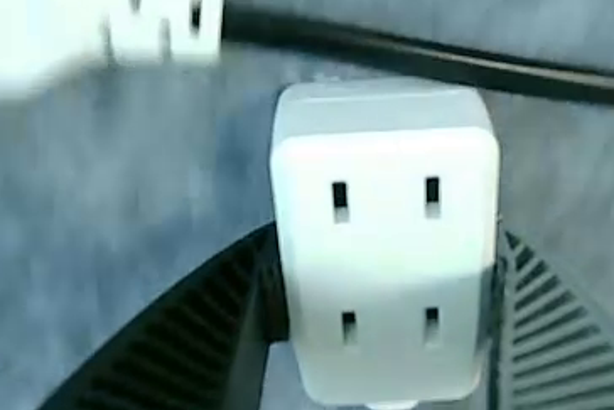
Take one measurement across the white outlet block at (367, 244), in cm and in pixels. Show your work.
Physical size ≈ 3.3 cm
Edge pixels: (280, 244), (495, 244)
Size in the image = 495 − 280 = 215 px
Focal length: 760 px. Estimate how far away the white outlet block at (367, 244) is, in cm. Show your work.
Distance = focal length × physical size / size in the image = 760 × 3.3 / 215 = 11.7 cm
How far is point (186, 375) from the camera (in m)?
0.10
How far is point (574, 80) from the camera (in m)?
0.13
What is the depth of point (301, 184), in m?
0.11
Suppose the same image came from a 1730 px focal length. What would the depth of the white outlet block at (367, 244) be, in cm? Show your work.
Distance = focal length × physical size / size in the image = 1730 × 3.3 / 215 = 26.6 cm
